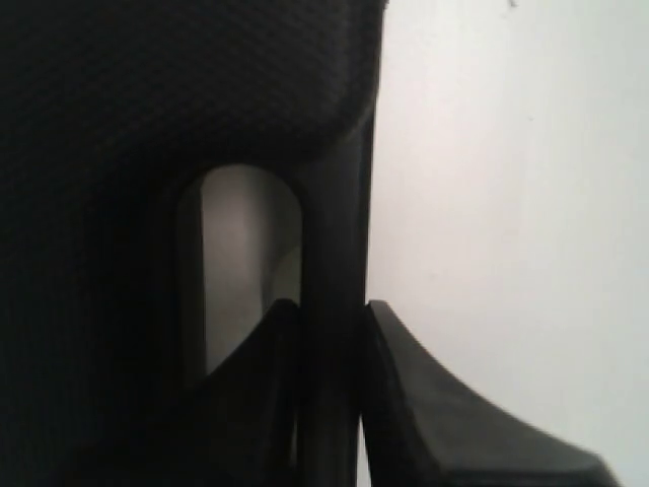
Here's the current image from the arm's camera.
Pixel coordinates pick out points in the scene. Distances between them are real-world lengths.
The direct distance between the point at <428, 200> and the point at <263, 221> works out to 4.7 centimeters.
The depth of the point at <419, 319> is 15.2 centimeters.
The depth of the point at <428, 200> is 14.2 centimeters.
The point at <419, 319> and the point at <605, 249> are 5.8 centimeters apart.
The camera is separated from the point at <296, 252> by 14.3 centimeters.
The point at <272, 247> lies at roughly 14.2 centimeters from the camera.
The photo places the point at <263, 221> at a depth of 14.0 centimeters.
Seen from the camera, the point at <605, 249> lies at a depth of 14.9 centimeters.
